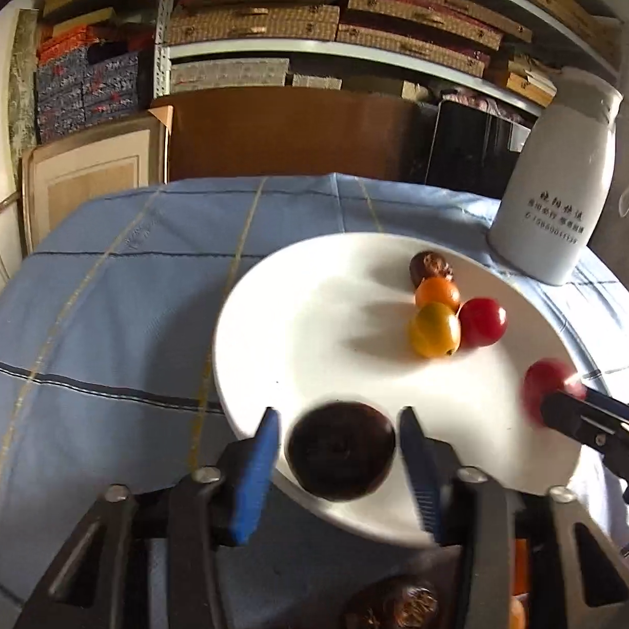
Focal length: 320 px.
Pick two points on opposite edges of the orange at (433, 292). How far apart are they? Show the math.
Real span ≈ 3.4 cm
Edges: (416, 290), (460, 296)
Apparent span = √((460 − 416)² + (296 − 290)²) = 44 px
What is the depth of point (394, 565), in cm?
12.6
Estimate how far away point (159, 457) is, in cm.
14.7
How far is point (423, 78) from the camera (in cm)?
82.4
